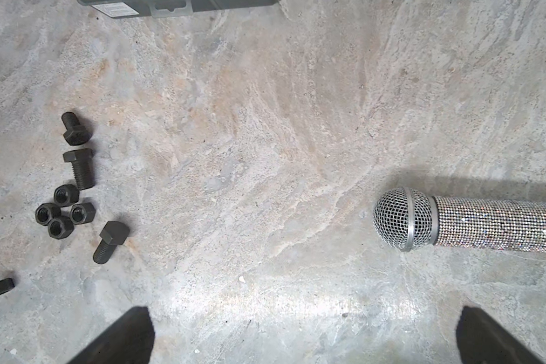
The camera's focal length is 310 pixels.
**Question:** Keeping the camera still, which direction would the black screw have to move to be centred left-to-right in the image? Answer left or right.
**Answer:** Right

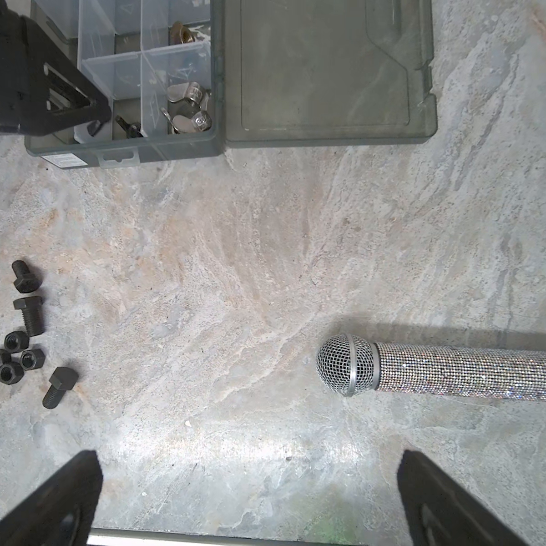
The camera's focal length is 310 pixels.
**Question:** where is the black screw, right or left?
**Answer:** Left

